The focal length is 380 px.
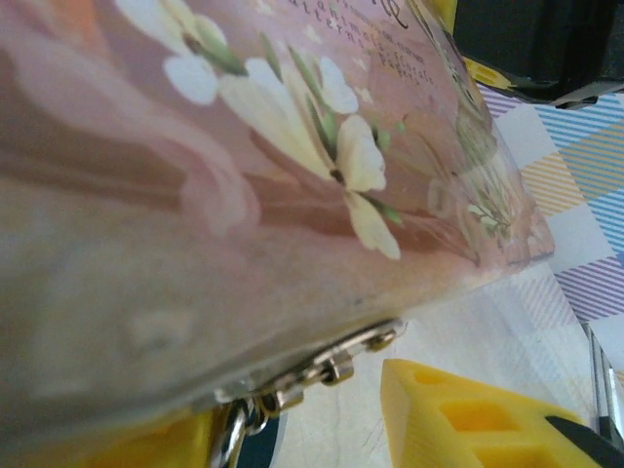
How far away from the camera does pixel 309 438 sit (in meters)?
0.131

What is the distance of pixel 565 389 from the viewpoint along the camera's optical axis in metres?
0.373

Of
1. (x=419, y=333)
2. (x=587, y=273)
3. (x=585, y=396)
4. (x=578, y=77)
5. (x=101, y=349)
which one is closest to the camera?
(x=101, y=349)

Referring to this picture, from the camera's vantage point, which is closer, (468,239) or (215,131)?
(215,131)

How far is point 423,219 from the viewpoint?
0.218 ft

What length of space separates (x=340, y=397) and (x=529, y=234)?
3.59 inches

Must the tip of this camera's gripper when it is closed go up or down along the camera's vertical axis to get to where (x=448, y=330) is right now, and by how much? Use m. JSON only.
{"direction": "down", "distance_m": 0.024}

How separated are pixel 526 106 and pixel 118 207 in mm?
679

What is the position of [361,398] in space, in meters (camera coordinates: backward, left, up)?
(-0.158, -0.023, -0.068)

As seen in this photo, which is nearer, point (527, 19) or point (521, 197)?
point (521, 197)

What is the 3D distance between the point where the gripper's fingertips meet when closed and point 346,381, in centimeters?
7.0

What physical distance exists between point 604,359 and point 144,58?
737 mm

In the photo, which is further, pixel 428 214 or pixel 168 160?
pixel 428 214

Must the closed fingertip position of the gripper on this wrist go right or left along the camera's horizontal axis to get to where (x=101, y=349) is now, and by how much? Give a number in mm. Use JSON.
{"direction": "left", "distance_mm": 19}

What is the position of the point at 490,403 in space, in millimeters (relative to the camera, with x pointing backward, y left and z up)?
(-69, -34, -31)

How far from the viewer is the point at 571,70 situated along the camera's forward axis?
0.482 feet

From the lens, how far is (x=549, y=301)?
0.466m

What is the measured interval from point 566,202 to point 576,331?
19.6cm

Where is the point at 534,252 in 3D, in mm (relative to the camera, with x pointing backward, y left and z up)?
(-110, -66, -5)

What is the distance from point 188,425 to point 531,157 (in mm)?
666

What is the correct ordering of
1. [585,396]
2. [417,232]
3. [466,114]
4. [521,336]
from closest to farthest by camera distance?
[417,232] → [466,114] → [521,336] → [585,396]

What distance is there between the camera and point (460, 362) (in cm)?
23.5

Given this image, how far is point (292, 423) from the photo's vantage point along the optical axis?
0.129 m

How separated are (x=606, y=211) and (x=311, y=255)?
2.213 ft

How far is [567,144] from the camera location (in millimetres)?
565

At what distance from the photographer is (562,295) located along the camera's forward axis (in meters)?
0.529

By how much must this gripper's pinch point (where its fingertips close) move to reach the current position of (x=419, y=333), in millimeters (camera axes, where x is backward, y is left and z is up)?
(-120, -62, -20)
